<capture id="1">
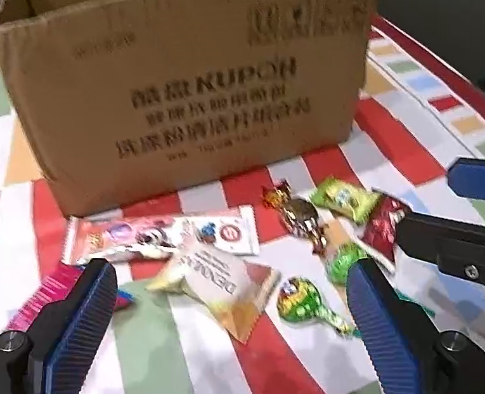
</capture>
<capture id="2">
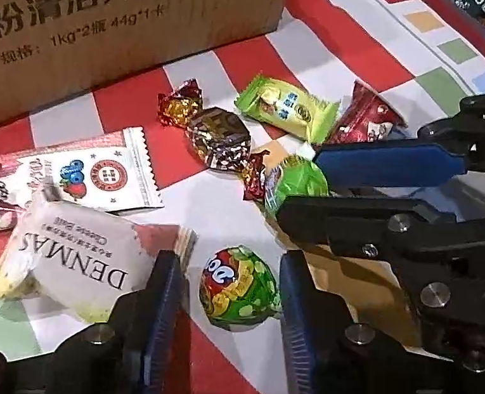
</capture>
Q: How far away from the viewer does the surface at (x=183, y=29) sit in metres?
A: 0.170 meters
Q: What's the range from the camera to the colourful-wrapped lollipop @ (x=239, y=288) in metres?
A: 0.117 meters
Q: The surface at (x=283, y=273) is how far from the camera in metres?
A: 0.118 meters
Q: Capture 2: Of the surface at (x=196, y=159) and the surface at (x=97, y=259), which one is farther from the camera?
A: The surface at (x=196, y=159)
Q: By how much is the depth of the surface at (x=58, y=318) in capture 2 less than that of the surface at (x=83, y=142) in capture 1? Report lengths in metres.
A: 0.096 meters
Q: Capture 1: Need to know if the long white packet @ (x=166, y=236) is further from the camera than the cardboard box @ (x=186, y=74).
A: Yes
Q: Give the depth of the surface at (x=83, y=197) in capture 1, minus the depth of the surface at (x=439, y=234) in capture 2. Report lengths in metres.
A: 0.160 meters
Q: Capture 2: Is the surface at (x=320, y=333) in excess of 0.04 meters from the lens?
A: Yes
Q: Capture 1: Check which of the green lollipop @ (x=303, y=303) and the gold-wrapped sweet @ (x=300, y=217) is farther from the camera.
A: The gold-wrapped sweet
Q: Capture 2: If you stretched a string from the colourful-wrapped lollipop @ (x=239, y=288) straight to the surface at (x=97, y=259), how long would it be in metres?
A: 0.044 meters
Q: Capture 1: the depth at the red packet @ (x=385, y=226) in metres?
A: 0.241 meters
